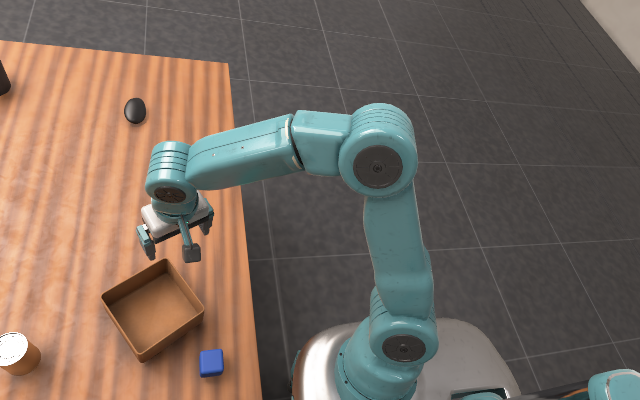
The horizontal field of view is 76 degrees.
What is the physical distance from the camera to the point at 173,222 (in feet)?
2.087

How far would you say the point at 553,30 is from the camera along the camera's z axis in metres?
4.144

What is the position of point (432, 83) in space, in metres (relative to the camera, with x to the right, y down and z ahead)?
(0.836, -0.866, 3.066)

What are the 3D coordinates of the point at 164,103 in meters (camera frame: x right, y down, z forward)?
(-0.494, -0.306, 1.310)

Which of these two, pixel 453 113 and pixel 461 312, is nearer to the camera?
pixel 461 312

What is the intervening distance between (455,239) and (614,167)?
1757 mm

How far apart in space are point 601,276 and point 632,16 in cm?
329.2

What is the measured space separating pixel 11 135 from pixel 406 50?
9.070 feet

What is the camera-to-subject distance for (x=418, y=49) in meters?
3.262

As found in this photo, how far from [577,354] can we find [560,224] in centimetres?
83.6

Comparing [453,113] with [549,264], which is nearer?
[549,264]

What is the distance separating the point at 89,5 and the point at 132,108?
1778mm

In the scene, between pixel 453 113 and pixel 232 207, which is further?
pixel 453 113

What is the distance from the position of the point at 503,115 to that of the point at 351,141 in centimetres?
300.9

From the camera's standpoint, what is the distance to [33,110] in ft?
3.824

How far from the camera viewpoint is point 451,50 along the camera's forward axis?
339.3cm

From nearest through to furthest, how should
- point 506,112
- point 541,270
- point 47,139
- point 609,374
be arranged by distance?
point 609,374 < point 47,139 < point 541,270 < point 506,112

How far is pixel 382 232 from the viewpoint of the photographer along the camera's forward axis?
1.777 ft

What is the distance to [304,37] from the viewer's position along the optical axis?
293.2 centimetres

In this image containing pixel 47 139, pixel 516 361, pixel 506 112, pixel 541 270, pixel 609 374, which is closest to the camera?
pixel 609 374

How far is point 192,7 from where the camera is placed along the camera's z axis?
2.766 m

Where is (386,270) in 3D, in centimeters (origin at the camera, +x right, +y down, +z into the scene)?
(9.3, 9.9, 57.8)

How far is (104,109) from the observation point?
1.234 meters
